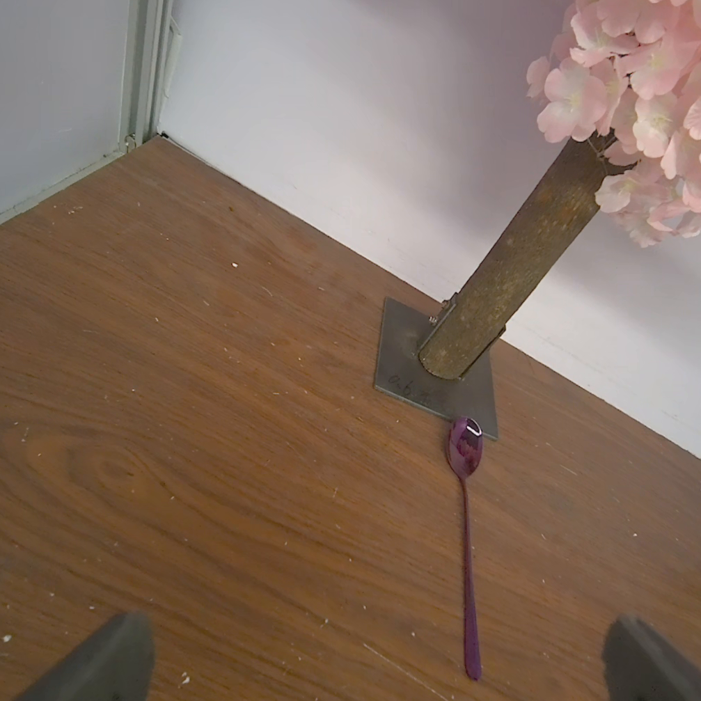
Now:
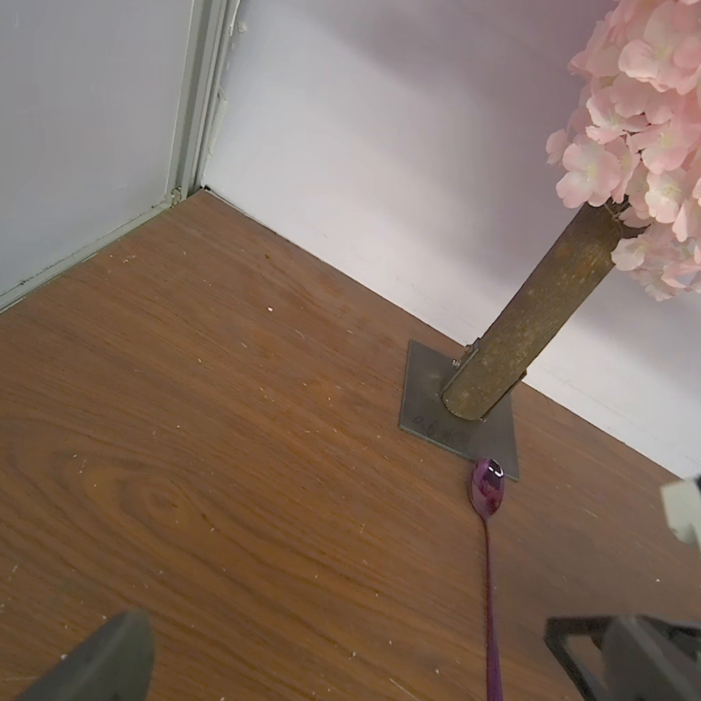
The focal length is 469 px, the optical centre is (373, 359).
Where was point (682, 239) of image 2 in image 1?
[671, 176]
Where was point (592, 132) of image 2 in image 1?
[577, 55]
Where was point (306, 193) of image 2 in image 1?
[273, 141]
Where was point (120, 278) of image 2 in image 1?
[66, 232]
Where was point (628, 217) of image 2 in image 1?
[613, 154]
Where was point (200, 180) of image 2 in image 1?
[156, 126]
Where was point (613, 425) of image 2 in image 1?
[592, 382]
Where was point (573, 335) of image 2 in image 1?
[552, 290]
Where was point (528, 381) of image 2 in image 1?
[506, 338]
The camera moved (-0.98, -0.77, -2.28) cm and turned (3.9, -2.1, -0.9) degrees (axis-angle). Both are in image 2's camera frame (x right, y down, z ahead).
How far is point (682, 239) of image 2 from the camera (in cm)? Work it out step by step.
Match in image 1: (671, 176)
Lens distortion: small, but non-square pixels can throw off triangulation
Depth by eye ≈ 30.4 cm
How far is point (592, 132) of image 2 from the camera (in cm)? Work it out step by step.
Match in image 1: (577, 55)
Lens distortion: small, but non-square pixels can throw off triangulation
Depth by eye ≈ 29.7 cm
